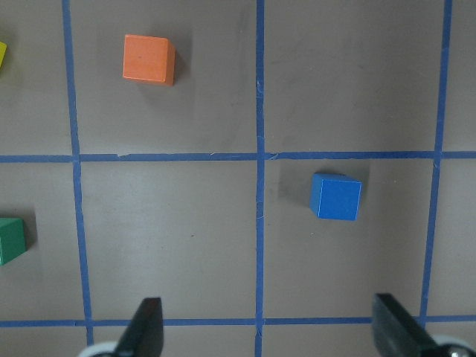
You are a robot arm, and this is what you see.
- How much must you move, and which ways, to put your fingers on the orange block at (149, 56) in millimetres?
= left by 115, up by 175, forward by 248
- Compute the x-y correction (tool frame, no approach) needed to point the gripper at the blue block at (336, 193). Use millimetres.
= right by 106, up by 16
- I'm aiming for the green cube: left or right from here?
= left
